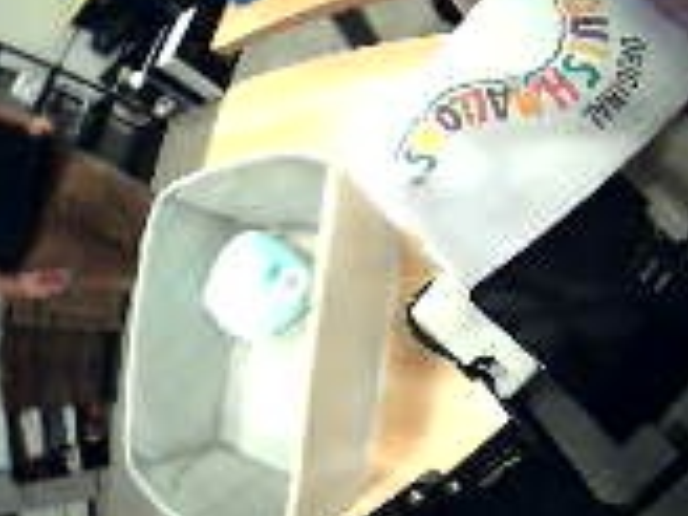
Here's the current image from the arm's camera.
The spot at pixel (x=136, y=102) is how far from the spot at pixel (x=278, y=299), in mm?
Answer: 2468
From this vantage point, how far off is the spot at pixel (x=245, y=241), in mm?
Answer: 335
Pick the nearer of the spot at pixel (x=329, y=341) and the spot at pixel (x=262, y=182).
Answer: spot at pixel (x=329, y=341)
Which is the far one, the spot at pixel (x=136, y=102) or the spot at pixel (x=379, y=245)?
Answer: spot at pixel (x=136, y=102)
